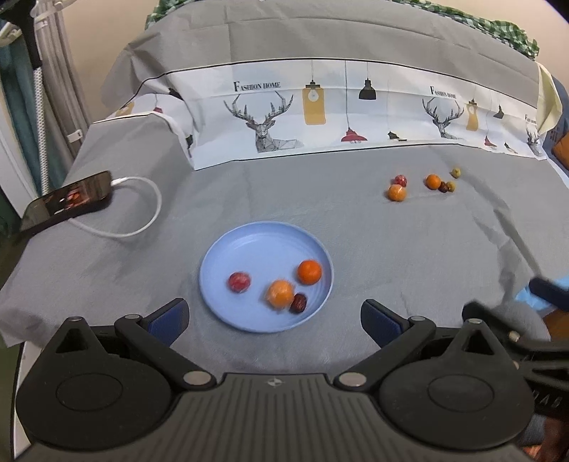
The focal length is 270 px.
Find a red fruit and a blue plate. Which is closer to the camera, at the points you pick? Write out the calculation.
Red fruit: pixel (239, 281), depth ≈ 38.1 cm
Blue plate: pixel (228, 256), depth ≈ 42.9 cm
Depths: 38.1 < 42.9
Closer to the camera: red fruit
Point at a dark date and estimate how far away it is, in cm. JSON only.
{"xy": [299, 303], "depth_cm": 36.1}
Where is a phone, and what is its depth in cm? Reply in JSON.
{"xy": [68, 203], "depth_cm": 28.1}
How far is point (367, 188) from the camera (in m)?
0.56
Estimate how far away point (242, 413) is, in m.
0.05
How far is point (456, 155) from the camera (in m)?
0.65
